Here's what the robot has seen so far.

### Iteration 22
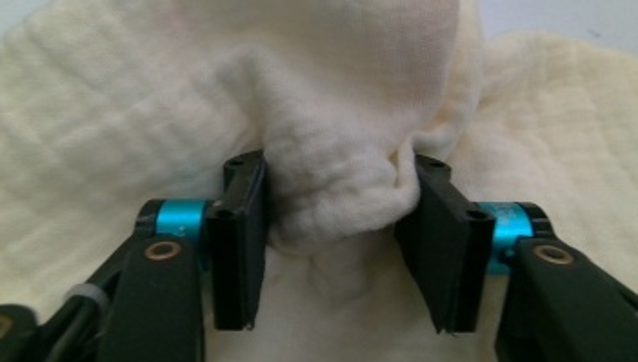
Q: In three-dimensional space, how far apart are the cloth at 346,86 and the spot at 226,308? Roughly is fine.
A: 2 inches
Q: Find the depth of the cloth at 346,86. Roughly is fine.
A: 4 inches

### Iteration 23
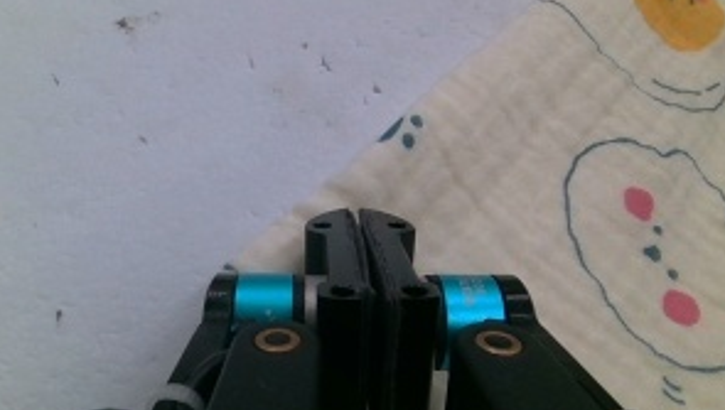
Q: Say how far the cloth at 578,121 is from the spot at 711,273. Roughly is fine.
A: 2 inches
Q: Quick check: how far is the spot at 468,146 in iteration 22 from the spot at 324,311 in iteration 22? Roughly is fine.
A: 2 inches

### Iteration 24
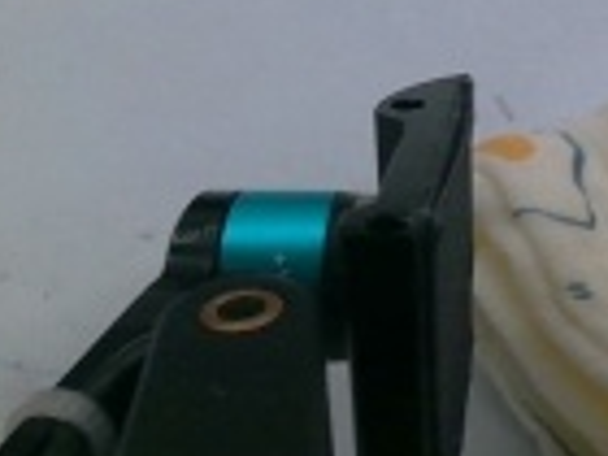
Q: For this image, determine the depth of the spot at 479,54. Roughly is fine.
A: 6 inches
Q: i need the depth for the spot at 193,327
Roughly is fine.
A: 3 inches
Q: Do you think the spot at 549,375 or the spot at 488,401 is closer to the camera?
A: the spot at 549,375

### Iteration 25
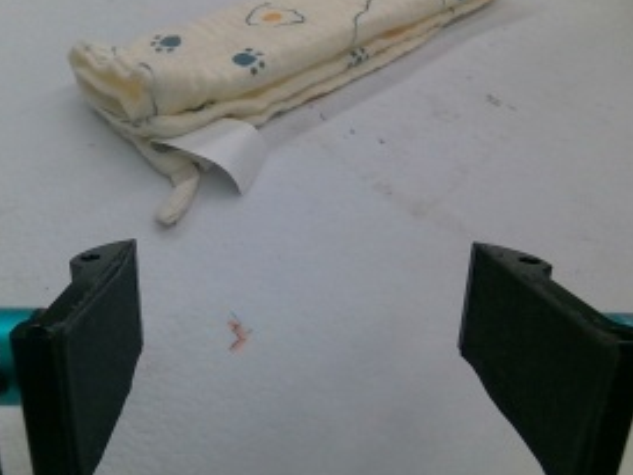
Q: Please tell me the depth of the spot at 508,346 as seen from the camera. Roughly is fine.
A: 4 inches
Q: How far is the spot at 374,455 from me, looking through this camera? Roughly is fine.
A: 6 inches
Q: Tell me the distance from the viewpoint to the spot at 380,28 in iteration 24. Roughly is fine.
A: 6 inches
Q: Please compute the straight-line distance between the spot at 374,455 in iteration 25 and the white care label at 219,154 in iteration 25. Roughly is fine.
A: 5 inches
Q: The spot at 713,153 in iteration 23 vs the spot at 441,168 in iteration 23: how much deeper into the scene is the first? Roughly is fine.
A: 1 inch
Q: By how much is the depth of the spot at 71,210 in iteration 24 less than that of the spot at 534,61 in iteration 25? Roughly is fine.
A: 6 inches
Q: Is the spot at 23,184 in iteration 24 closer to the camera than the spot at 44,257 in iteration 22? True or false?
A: false
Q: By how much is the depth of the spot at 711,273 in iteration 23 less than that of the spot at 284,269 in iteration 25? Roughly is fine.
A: 2 inches
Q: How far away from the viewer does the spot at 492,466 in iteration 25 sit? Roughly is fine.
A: 6 inches
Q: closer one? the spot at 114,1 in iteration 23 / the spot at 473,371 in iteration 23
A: the spot at 473,371 in iteration 23
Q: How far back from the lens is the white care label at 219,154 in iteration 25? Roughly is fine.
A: 8 inches
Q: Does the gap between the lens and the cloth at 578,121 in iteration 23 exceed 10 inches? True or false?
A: false
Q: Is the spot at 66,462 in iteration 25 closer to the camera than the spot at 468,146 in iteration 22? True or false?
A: true
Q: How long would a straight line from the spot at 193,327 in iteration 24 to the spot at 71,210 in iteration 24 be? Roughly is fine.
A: 3 inches
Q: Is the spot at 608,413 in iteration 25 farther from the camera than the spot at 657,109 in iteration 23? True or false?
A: false
